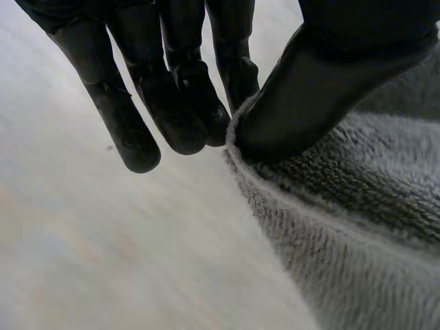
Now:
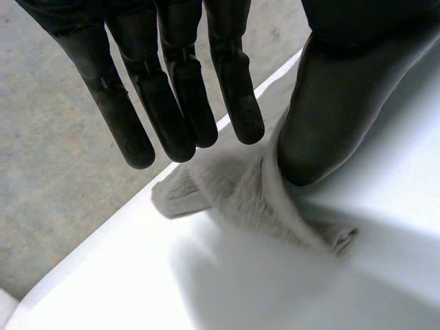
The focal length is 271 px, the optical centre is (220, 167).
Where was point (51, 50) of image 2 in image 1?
[169, 270]
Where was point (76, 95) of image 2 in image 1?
[193, 316]
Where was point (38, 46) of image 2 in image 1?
[157, 268]
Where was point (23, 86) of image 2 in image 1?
[142, 317]
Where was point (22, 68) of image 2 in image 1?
[142, 296]
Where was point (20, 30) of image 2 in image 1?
[143, 255]
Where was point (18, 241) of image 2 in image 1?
out of view
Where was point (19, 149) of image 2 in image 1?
out of view
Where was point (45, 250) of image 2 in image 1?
out of view
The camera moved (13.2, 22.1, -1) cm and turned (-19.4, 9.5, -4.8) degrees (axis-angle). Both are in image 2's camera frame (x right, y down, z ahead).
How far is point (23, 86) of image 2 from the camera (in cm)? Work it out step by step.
Same point in image 1: (142, 317)
Lens distortion: small
With the camera's turn undone = (142, 317) rotated by (19.4, -9.5, 4.8) degrees = (94, 210)
Parallax in y = 210 - 86 = 124 px
Pixels from centre = 210 - 167 = 43 px
Depth = (focal length * move down - pixels from centre * move ahead) / parallax = (271 * 22.1 - 43 * (-1)) / 124 = (5989.1 - (-43)) / 124 = 6032.1 / 124 = 48.6 cm
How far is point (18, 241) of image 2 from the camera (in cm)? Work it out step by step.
Same point in image 1: out of view, so can't triangulate
Depth by eye ≈ 48.7 cm
